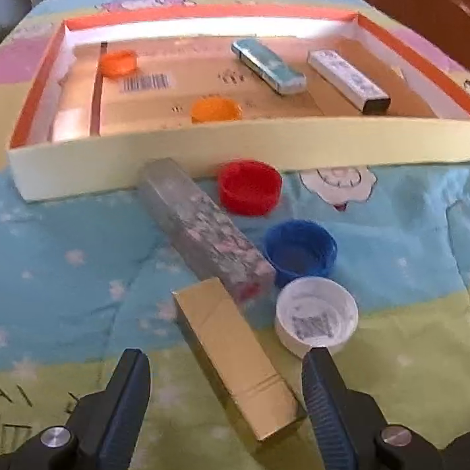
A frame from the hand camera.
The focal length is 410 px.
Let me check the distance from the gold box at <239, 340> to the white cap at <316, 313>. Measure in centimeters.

3.4 centimeters

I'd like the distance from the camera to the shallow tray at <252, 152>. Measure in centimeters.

19.9 centimeters

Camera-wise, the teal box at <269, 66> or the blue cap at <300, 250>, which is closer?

the blue cap

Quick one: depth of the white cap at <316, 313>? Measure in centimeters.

14.6 centimeters

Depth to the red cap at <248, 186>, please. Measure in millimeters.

196 millimeters

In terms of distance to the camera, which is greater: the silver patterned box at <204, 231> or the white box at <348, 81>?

the white box

